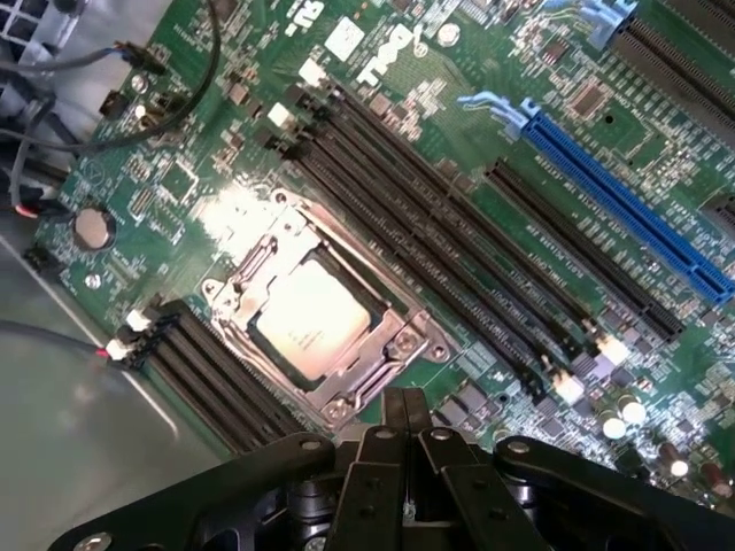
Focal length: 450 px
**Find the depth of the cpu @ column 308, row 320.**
195 millimetres

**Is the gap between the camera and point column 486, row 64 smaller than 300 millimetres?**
yes

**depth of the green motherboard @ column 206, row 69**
199 millimetres

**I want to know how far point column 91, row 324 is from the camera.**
233 millimetres

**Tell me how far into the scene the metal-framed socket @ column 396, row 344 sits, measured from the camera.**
187 millimetres

